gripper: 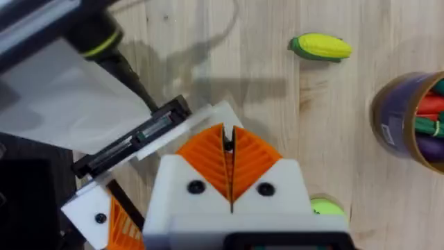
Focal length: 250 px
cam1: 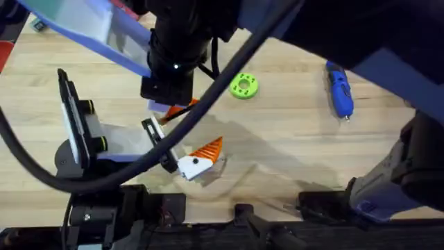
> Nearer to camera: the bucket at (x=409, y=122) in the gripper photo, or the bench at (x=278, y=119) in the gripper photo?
the bucket
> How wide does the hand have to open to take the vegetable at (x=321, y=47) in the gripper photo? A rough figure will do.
approximately 4 centimetres
